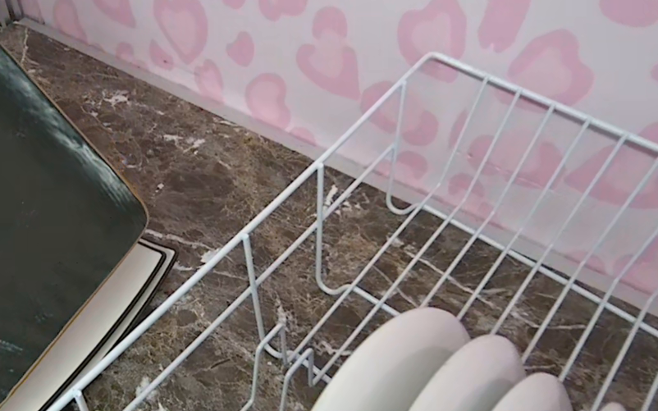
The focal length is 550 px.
closest to cam between the spot at (155, 233) and the spot at (217, 145)?
Answer: spot at (155, 233)
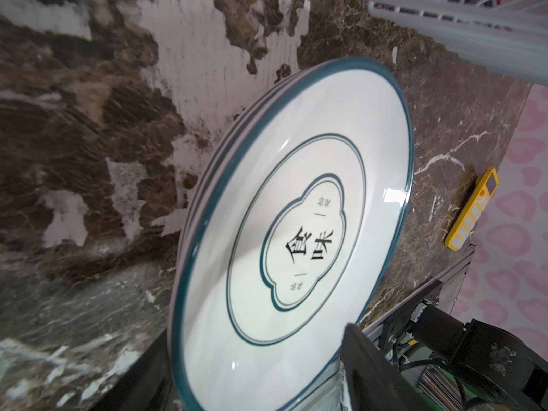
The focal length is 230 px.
closest to cam between the spot at (337, 136) and the spot at (410, 355)?
Answer: spot at (337, 136)
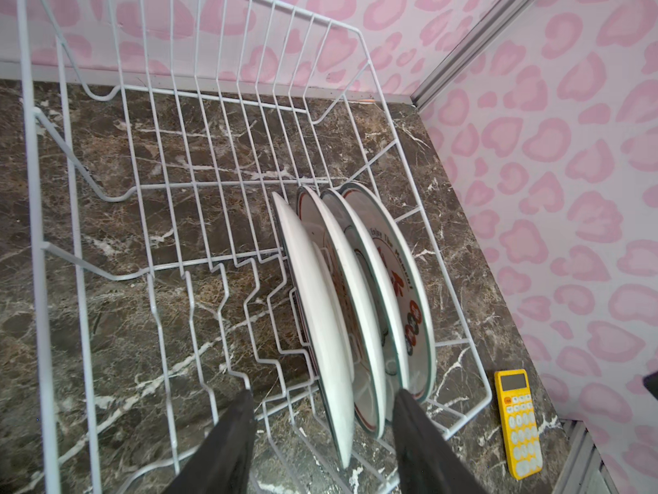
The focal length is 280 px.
closest to cam between the spot at (248, 146) and the spot at (459, 194)?
Answer: spot at (248, 146)
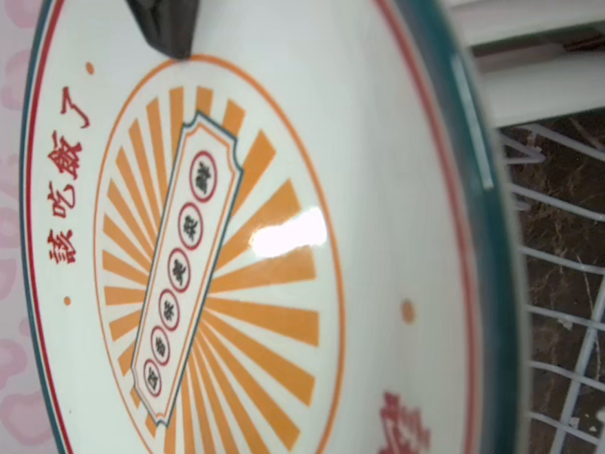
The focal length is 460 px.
closest to cam between the spot at (248, 264) and the spot at (339, 19)?
Answer: spot at (339, 19)
